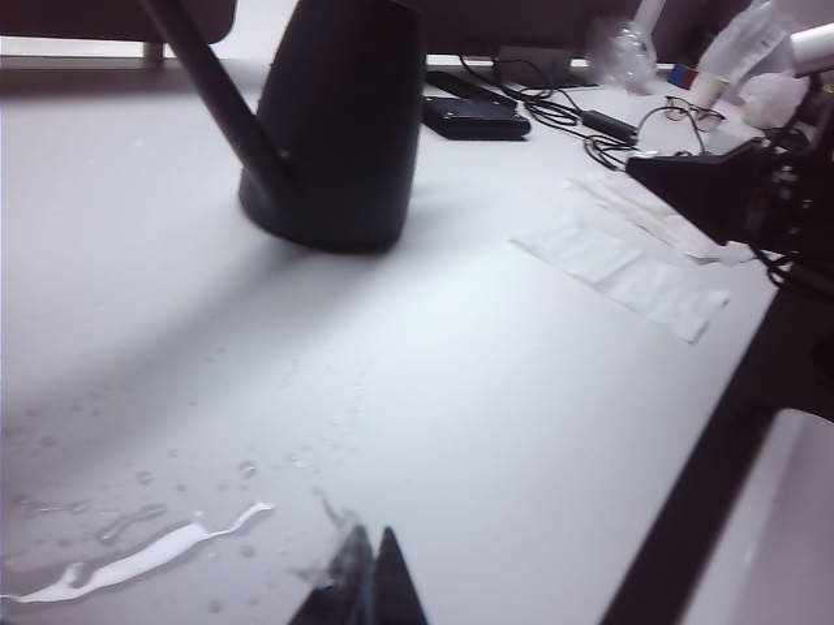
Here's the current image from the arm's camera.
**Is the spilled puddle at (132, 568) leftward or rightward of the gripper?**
Left.

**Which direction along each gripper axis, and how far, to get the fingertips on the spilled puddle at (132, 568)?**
Left 10.1 centimetres / down 11.0 centimetres / forward 8.1 centimetres.

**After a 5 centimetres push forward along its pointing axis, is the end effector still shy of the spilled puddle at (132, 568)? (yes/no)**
Yes.

